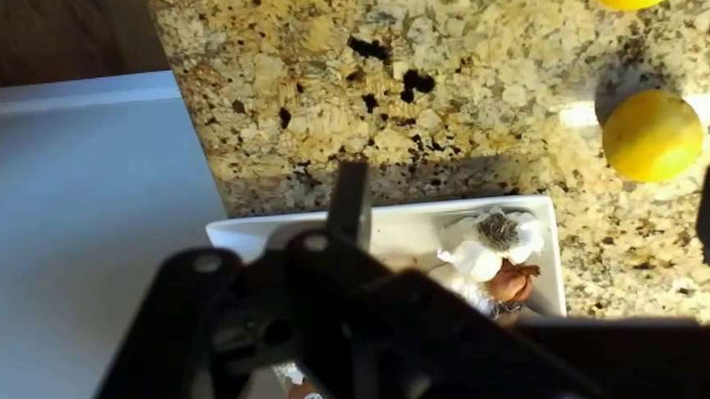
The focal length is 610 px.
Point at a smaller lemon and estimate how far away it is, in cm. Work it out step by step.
Pixel: (654, 131)
Opposite edges: (617, 172), (686, 103)
Size in the image = √((686 − 617)² + (172 − 103)²) = 98 px
Physical size ≈ 6.0 cm
Distance = focal length × physical size / size in the image = 610 × 6.0 / 98 = 37.3 cm
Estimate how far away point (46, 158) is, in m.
1.252
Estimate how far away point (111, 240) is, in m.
0.975
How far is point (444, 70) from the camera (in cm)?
42.0
